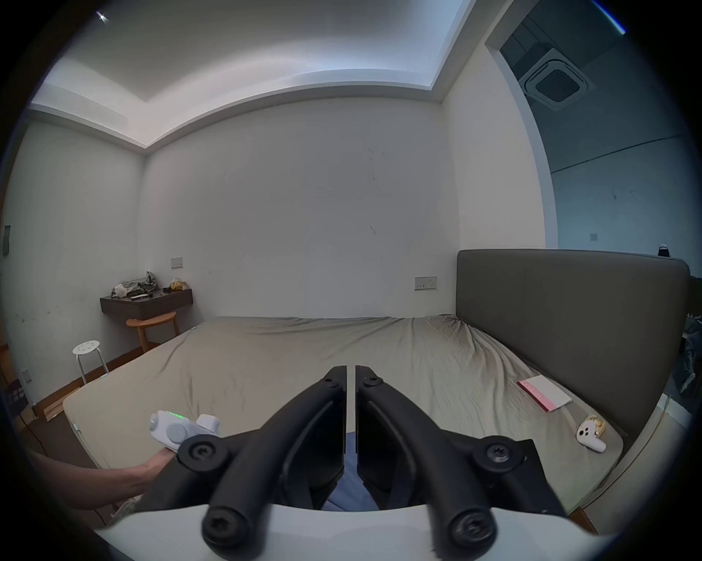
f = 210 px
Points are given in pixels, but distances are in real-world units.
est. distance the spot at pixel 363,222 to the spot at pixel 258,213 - 2.7 ft
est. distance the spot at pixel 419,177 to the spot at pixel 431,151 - 0.9 ft
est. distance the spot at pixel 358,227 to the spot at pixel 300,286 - 2.0 ft
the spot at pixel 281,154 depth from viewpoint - 4.6 ft
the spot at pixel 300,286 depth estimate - 5.0 ft
